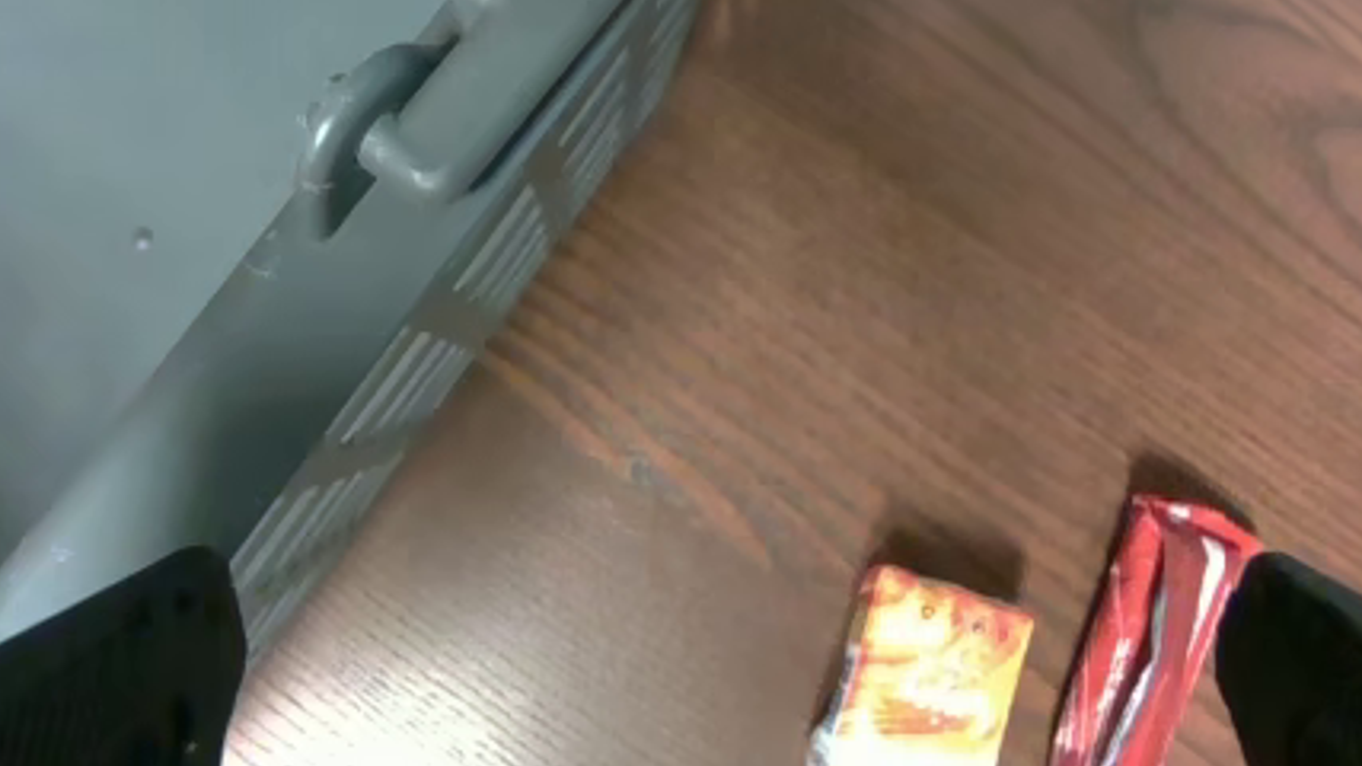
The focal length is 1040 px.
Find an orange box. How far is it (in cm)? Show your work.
Pixel: (910, 735)
Edge pixels: (844, 681), (1005, 724)
Size in the image = √((1005 − 844)² + (724 − 681)²) = 167 px
Real size ≈ 5.2 cm
Distance = focal length × real size / size in the image = 1040 × 5.2 / 167 = 32.4 cm
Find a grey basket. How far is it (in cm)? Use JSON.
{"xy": [186, 52], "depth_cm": 37.6}
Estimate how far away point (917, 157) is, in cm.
39.2
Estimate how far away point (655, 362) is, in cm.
37.1
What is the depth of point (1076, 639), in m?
0.36
